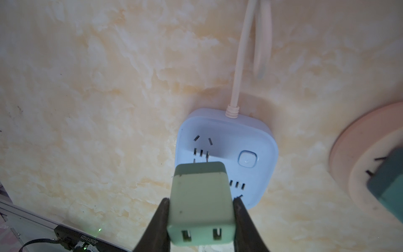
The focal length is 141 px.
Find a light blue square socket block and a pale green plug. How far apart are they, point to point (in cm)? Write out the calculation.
Light blue square socket block: pixel (227, 135), depth ~ 12.8 cm
Pale green plug: pixel (200, 196), depth ~ 8.9 cm
Offset in the image plane ~ 4.2 cm
Depth offset = 12.8 - 8.9 = 3.9 cm
Distance = sqrt(offset in the image plane**2 + depth offset**2) = sqrt(4.2**2 + 3.9**2) = 5.7 cm
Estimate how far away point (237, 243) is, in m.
0.079
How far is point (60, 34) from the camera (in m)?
0.160
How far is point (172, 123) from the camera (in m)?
0.171
